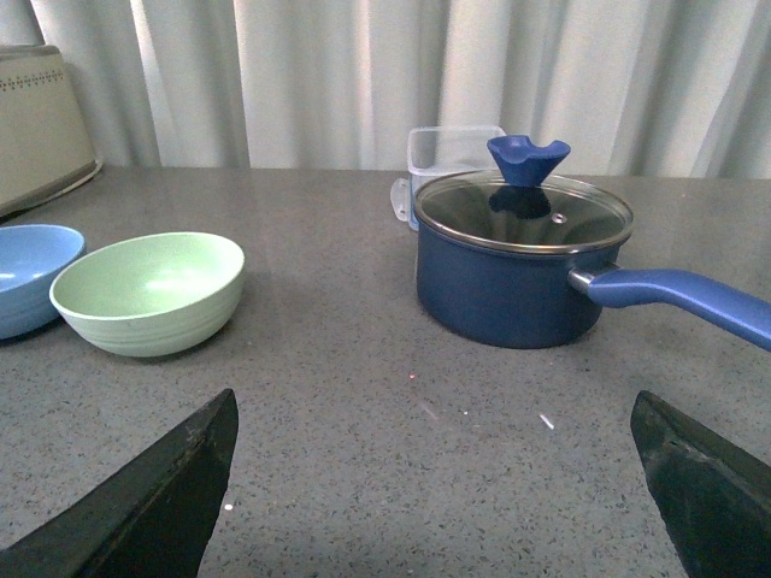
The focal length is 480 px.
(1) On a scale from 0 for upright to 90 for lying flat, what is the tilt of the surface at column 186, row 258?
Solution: Approximately 20 degrees.
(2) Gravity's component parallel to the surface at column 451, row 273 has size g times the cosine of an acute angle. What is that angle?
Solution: Approximately 4 degrees.
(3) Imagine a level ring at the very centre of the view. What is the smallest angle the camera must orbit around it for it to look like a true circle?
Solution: Approximately 60 degrees.
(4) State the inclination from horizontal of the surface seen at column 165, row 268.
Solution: Approximately 65 degrees.
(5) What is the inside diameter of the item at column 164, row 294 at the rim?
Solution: Approximately 12.7 cm.
